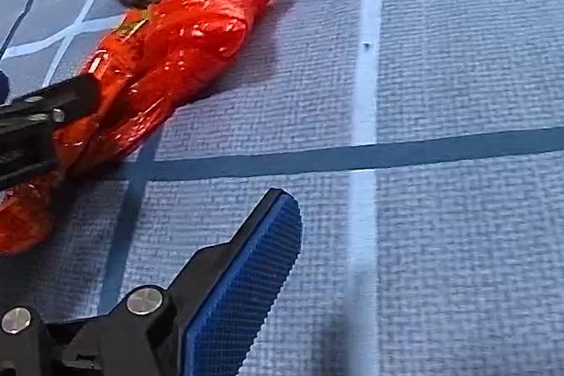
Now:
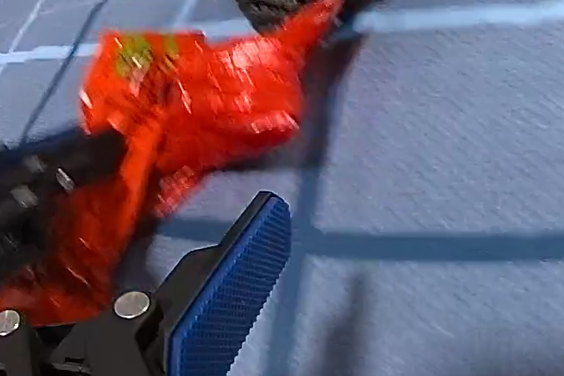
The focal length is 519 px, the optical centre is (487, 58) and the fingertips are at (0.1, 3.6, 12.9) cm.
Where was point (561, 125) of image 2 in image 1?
[337, 70]
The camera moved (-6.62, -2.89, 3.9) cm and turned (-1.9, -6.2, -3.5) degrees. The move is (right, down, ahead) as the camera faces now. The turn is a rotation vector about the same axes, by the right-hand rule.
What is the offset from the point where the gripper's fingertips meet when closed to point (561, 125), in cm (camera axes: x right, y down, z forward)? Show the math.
In image 1: (337, 70)
Lens distortion: small
Without the rotation = (337, 70) rotated by (1.9, 6.2, 3.5) degrees = (396, 45)
Disparity in x = 396 - 561 = -165 px
Pixels from centre = 396 - 487 = -91 px
Depth = (focal length · move right - pixels from centre · move ahead) / disparity = (519 · (-6.62) - (-91) · 3.9) / (-165) = (-3435.78 - (-354.9)) / (-165) = -3080.88 / (-165) = 18.7 cm
Right of the camera = (x - centre x) · depth / focal length = (561 - 487) · 18.7 / 519 = 2.7 cm
Down from the camera = (y - centre y) · depth / focal length = (125 - 58) · 18.7 / 519 = 2.4 cm
Offset = (right, down, depth) - fingertips = (2.7, 2.4, 18.7) - (0.1, 3.6, 12.9) = (2.6, -1.2, 5.8) cm
Between the fingers? no
